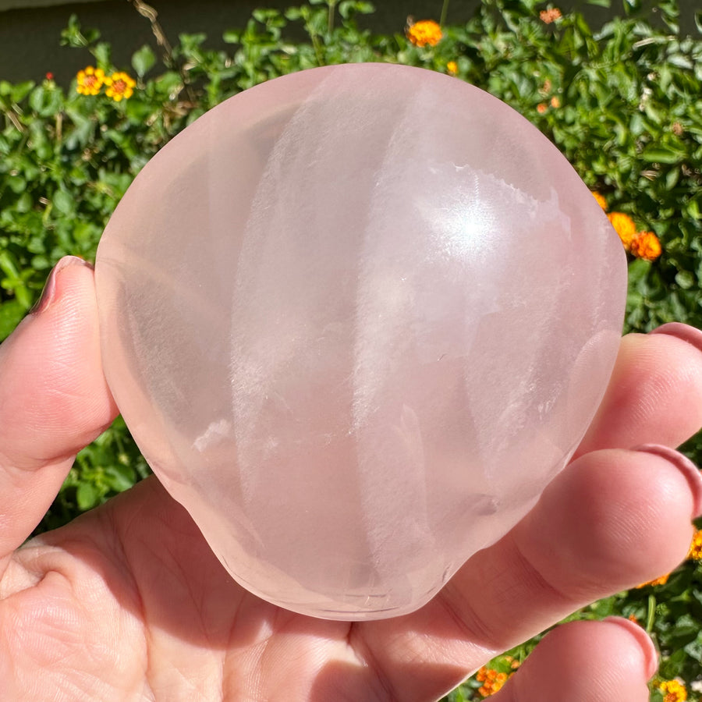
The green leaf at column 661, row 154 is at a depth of forty-nine centimetres.
